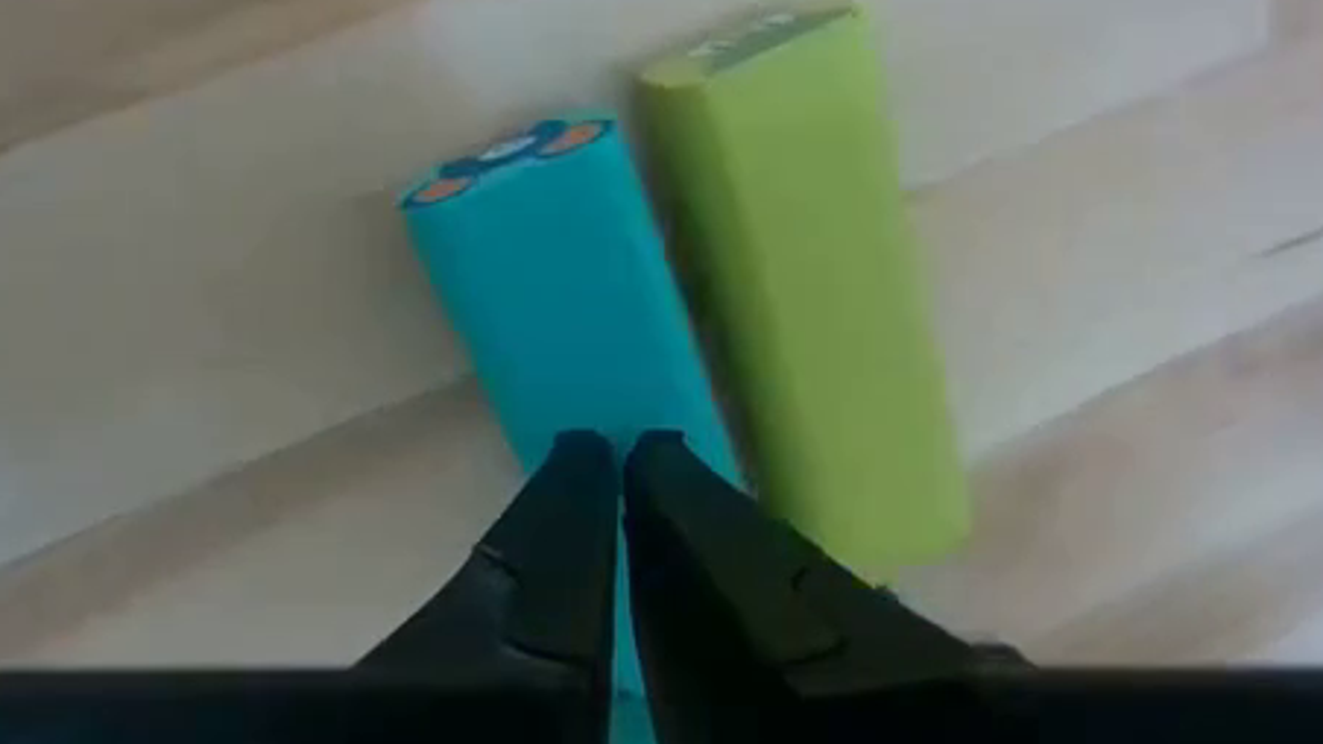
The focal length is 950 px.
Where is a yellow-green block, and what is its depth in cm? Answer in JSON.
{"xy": [803, 270], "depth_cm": 11.2}
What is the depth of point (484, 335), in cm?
10.4
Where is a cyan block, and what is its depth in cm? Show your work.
Position in the image: (569, 311)
Opposite edges: (474, 362), (677, 287)
Apparent span = sqrt((677 - 474)**2 + (362 - 287)**2) = 216 px
True span ~ 2.4 cm
Depth = focal length * true span / apparent span = 950 * 2.4 / 216 = 10.6 cm
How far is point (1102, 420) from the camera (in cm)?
15.3
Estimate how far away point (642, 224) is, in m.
0.103
